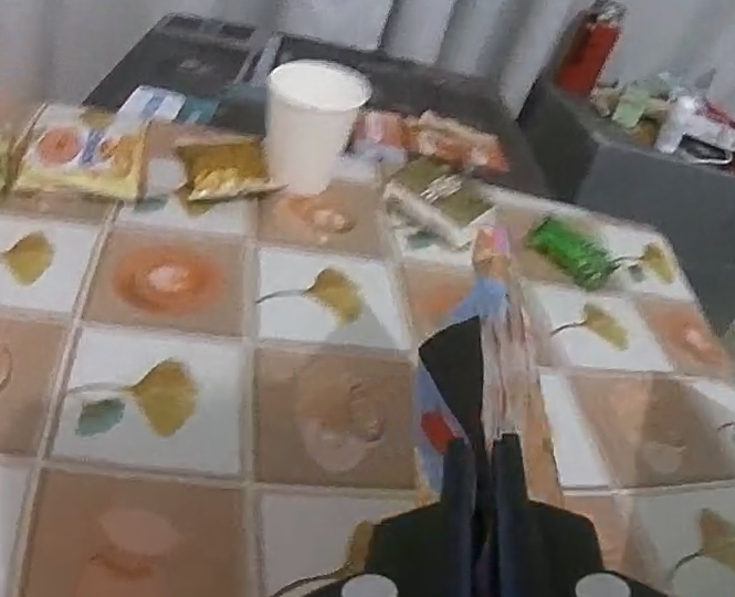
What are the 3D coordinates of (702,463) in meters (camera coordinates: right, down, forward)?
(0.211, 0.107, 0.388)

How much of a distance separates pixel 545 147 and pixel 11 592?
3.799 ft

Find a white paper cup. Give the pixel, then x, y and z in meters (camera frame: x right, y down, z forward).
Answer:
[311, 122], at (-0.042, -0.124, 0.473)

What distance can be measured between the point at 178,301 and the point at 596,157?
2.796 ft

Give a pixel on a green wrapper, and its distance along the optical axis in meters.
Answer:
[570, 250], 0.528 meters

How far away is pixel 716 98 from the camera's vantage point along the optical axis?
126.7 centimetres

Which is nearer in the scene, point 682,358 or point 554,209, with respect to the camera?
point 682,358

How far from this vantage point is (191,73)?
0.807 metres

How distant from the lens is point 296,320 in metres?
0.412

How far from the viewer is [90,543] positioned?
0.266 m

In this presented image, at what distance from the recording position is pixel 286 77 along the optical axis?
49.7 centimetres

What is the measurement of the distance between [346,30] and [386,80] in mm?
200

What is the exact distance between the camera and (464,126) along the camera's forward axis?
2.822 ft

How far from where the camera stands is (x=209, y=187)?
477 millimetres

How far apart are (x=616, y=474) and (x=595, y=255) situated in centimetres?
21.5

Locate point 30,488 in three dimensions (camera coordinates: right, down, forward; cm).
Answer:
(-15.7, 8.5, 27.8)

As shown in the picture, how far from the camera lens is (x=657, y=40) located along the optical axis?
50.50 inches

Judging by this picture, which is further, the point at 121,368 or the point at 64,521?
the point at 121,368

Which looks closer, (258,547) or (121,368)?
(258,547)
